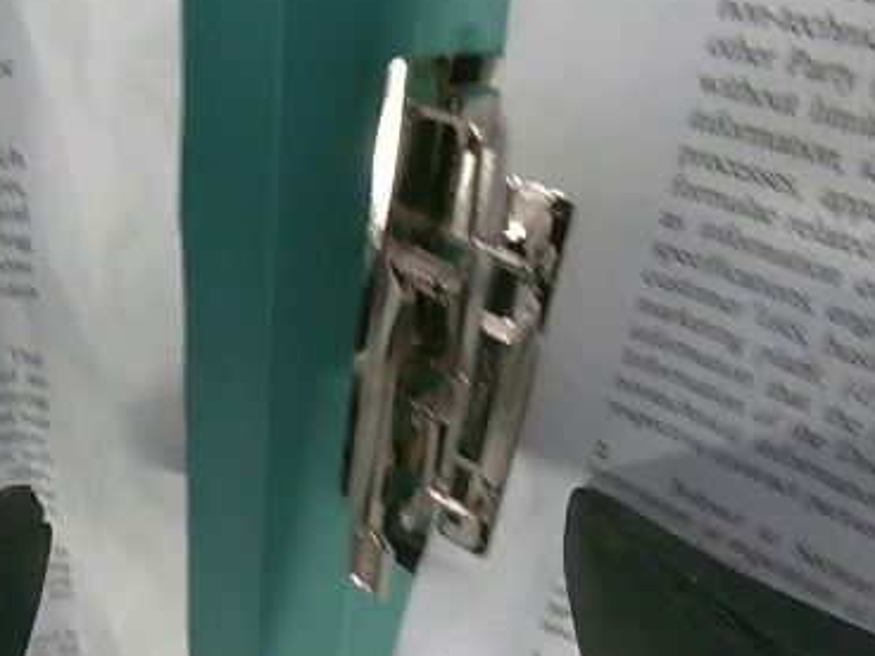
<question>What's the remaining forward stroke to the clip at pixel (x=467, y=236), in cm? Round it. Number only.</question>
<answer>3</answer>
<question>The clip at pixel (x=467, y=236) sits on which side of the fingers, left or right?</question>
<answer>right</answer>
